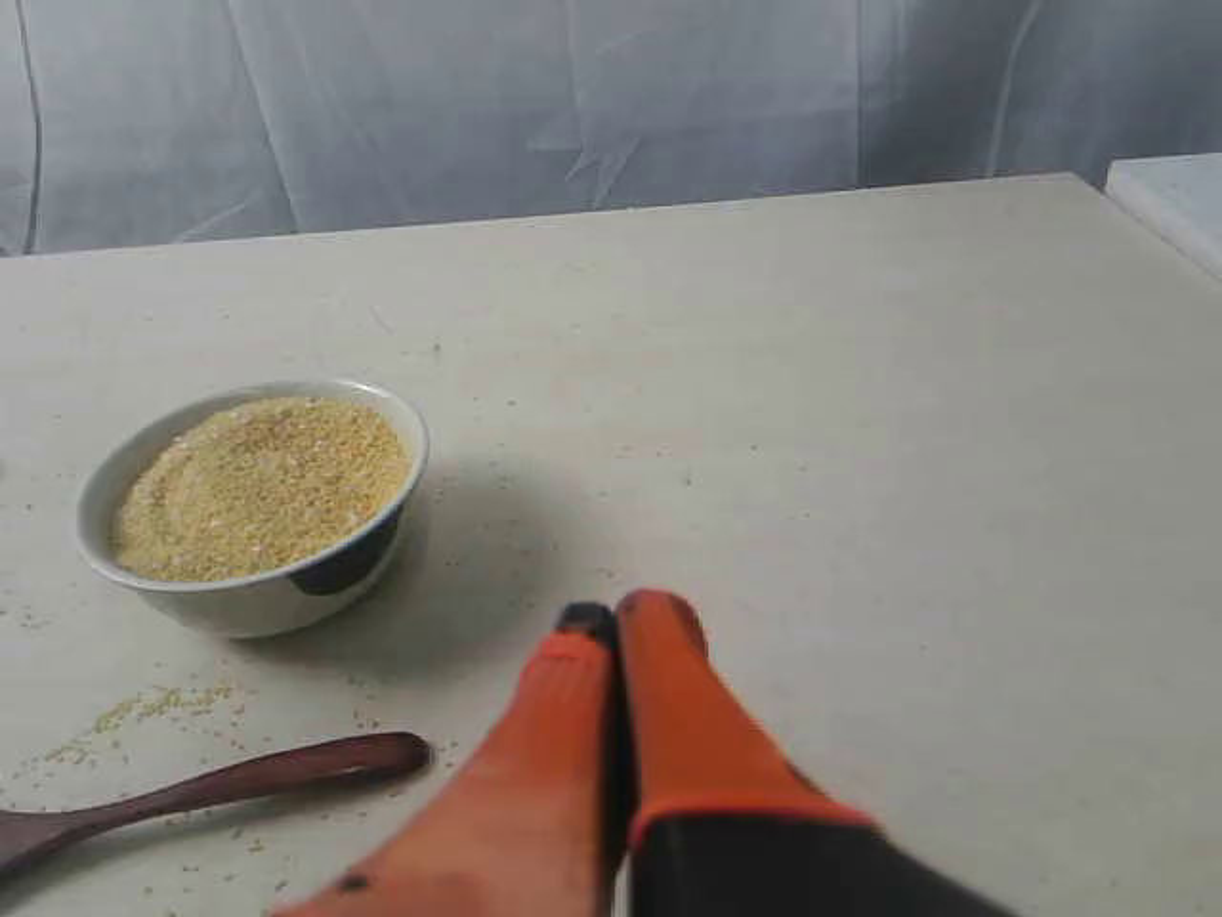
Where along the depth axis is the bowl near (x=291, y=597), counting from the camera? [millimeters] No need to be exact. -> 317
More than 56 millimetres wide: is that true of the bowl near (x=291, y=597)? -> yep
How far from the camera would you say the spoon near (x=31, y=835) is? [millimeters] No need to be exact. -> 286
